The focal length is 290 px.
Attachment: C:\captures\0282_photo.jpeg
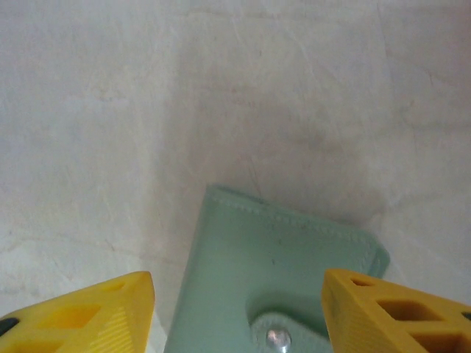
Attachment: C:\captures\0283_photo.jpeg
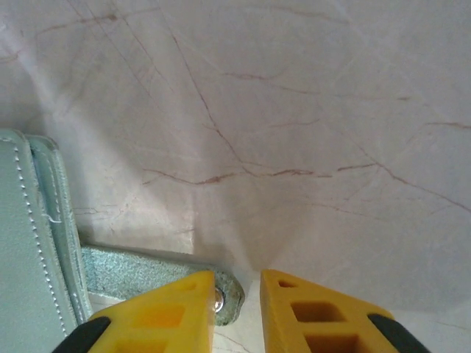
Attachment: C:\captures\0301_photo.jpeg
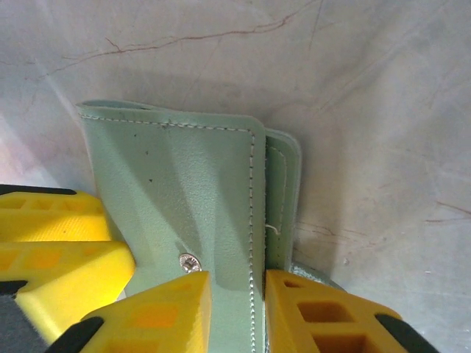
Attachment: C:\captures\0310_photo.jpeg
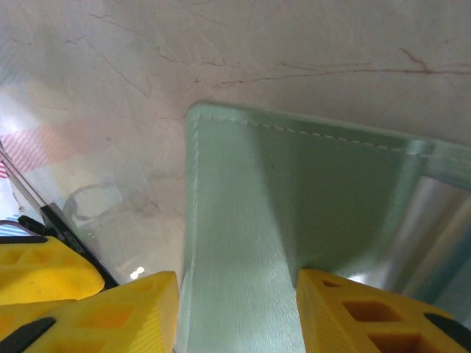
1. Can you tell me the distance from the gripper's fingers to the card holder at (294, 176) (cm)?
4.0
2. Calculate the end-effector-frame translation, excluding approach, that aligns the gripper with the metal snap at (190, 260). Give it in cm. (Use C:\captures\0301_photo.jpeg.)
left 1.6 / up 0.3
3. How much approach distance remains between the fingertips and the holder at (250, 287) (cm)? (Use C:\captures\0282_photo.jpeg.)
1.9
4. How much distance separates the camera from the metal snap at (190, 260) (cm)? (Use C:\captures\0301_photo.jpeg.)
10.0
